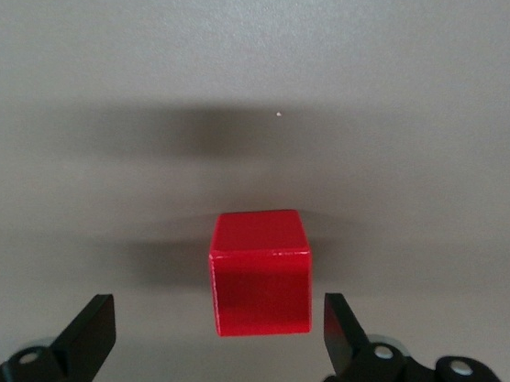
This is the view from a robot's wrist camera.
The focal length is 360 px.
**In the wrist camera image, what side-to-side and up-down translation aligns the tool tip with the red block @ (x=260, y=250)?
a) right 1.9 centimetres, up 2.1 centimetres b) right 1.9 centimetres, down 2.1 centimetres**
a

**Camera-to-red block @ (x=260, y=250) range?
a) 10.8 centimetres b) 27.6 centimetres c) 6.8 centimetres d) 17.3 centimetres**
d

